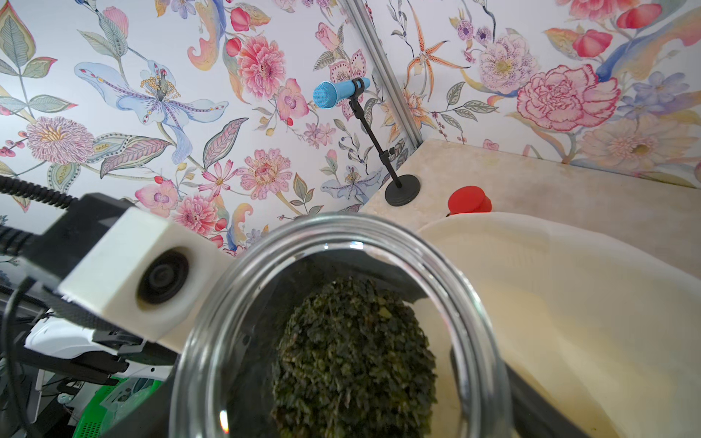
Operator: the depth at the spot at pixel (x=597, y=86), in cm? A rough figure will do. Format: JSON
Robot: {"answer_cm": 41}
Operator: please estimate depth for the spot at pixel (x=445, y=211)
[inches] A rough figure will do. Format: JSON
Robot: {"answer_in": 26}
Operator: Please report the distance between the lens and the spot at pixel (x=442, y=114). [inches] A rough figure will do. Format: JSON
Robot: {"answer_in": 29}
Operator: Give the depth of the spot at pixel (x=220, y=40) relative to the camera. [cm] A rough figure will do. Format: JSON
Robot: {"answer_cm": 56}
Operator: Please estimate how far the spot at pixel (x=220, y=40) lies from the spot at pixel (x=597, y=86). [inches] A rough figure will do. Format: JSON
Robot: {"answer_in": 29}
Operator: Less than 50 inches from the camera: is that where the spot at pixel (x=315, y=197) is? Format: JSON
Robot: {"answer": true}
